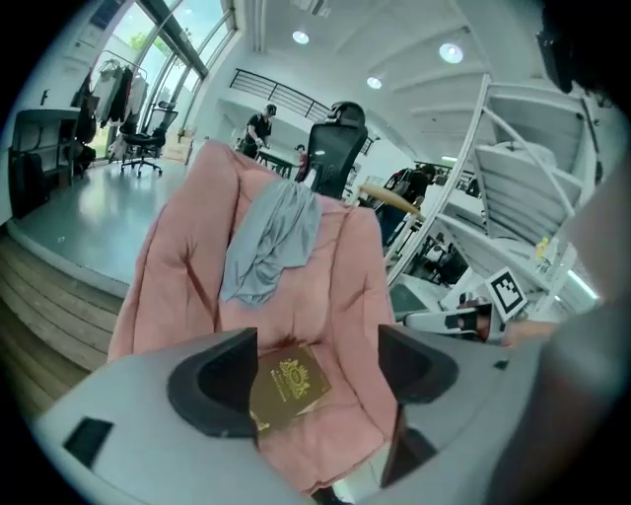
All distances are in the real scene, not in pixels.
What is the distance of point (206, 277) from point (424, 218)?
2.794 ft

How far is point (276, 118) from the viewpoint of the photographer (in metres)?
4.356

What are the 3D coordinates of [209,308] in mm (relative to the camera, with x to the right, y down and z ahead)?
(-259, 137, 299)

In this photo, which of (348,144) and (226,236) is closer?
(226,236)

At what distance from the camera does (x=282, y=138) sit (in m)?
5.188

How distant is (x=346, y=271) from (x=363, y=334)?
20.7 cm

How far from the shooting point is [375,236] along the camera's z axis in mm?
522

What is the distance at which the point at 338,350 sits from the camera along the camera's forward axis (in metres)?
0.408

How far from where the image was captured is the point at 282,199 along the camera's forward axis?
384 mm

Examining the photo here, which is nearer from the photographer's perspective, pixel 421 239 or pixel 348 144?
pixel 421 239

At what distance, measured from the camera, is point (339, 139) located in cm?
82.1

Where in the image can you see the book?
(289, 386)

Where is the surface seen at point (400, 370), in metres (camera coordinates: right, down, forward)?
(0.041, 0.058, 0.055)

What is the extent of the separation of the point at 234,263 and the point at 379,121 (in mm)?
7594

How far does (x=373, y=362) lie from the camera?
1.102ft

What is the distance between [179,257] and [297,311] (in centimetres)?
34.7

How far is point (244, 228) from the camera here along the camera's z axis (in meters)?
0.349

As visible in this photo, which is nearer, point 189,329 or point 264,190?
point 189,329
